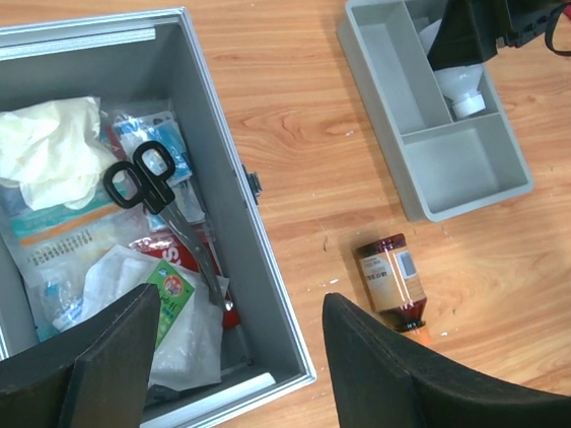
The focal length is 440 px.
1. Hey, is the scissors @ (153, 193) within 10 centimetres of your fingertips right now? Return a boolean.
False
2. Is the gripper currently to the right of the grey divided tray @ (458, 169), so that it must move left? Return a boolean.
False
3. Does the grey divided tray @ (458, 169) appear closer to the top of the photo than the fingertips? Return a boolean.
True
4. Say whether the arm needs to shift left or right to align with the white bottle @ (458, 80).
Right
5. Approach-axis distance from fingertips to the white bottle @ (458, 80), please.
About 33.8 centimetres
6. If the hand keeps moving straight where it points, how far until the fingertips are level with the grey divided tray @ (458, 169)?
About 28.3 centimetres
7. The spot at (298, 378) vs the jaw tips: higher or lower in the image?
Lower
